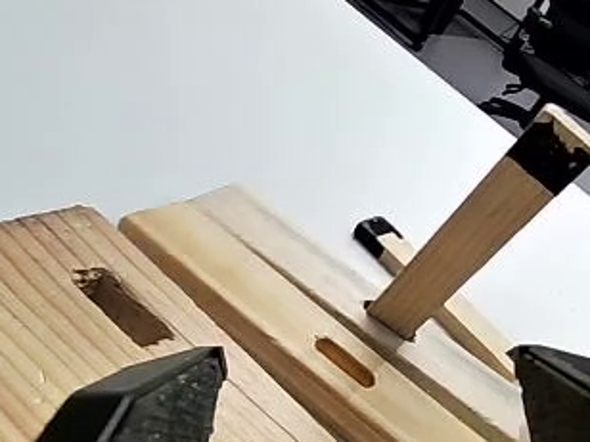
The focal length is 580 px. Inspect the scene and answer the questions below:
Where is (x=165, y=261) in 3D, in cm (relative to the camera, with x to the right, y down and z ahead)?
(-5.4, 1.8, 25.0)

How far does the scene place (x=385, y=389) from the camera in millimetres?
237

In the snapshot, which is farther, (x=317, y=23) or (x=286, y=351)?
(x=317, y=23)

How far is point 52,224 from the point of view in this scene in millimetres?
226

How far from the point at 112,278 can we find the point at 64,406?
15.4 cm

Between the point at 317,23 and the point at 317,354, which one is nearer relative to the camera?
the point at 317,354

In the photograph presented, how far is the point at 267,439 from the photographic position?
188 mm

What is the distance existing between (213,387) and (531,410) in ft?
0.17

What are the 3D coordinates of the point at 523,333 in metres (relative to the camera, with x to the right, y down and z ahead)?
(0.150, 0.073, 0.361)

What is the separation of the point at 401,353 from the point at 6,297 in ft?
0.53

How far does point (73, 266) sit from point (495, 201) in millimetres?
162

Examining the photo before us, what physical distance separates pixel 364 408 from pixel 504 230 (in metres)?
0.09

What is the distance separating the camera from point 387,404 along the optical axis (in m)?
0.23

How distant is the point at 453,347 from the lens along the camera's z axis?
0.29 metres

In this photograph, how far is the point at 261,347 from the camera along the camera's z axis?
23.3 cm

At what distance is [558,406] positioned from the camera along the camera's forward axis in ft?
0.24

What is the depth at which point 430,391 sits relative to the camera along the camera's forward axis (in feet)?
0.83

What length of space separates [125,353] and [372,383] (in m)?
0.10

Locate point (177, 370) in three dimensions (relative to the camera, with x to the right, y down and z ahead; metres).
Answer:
(-0.017, 0.022, 0.084)

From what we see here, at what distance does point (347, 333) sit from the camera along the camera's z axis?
0.832 ft
